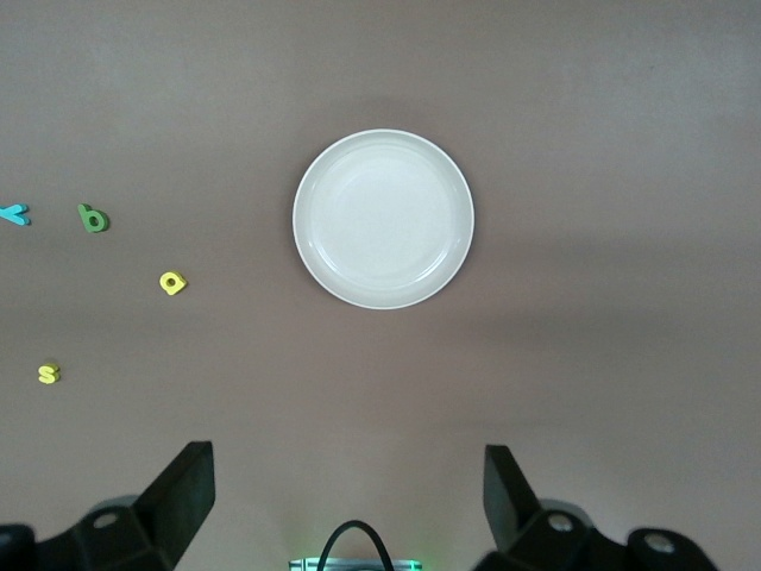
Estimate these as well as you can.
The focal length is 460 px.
Input: To get the tool pointing straight at the plate at pixel (384, 219), which way do I go and by how much? I need it in mm. Leave out the unit. Positive means right and down.
Output: +16, -94
Input: Still short of the plate at pixel (384, 219) after the jaws advance 220 mm straight ahead? (yes/no)
Output: yes
